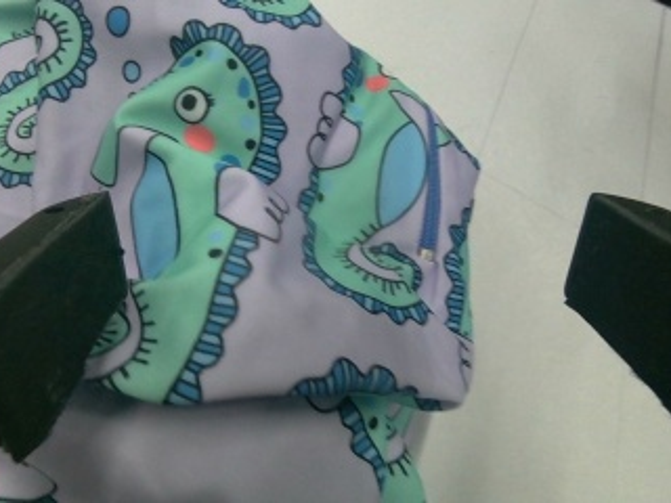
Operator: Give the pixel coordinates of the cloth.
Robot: <292, 239>
